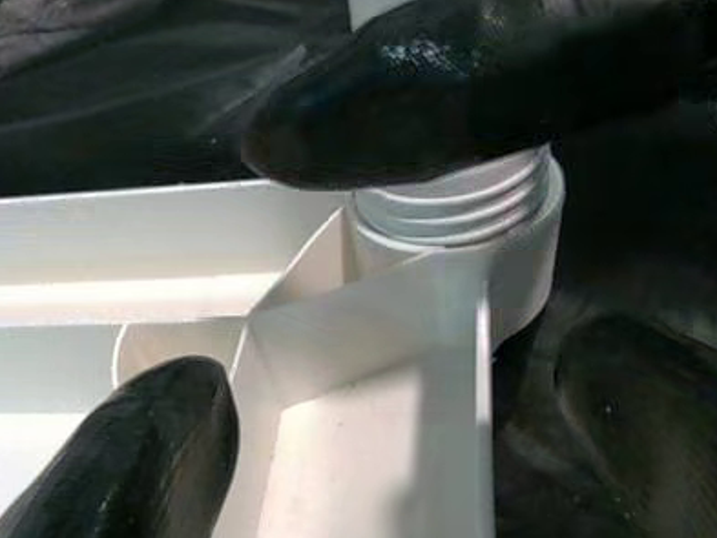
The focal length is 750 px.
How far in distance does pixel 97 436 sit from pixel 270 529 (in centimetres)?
8.8

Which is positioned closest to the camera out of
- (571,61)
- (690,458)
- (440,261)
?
(690,458)

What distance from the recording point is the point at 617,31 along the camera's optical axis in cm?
9.7

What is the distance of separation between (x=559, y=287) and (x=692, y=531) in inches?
5.09

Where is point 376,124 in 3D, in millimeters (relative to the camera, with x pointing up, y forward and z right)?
(20, 104, 3)

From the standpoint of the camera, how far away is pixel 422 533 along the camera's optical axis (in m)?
0.14

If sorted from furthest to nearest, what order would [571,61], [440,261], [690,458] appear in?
1. [440,261]
2. [571,61]
3. [690,458]

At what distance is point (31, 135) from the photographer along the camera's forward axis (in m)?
0.26

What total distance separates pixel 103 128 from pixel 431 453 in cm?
17.5

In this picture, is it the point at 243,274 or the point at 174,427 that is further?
the point at 243,274

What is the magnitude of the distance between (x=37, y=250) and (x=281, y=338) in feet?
0.29

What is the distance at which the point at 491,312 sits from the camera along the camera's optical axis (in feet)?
0.57

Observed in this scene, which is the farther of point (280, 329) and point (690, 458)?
point (280, 329)

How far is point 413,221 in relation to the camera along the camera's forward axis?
6.53 inches

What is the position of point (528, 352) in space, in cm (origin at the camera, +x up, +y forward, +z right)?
(-2.1, 18.5, 4.2)

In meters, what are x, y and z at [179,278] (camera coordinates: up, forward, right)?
(-0.003, 0.211, -0.051)

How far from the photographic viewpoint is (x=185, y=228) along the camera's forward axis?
201 mm

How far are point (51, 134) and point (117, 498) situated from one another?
22.7 centimetres

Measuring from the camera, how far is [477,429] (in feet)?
0.47

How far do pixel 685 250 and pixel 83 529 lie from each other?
0.598 feet

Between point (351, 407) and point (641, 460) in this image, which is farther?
point (351, 407)

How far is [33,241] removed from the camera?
8.21 inches

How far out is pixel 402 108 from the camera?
0.10 metres
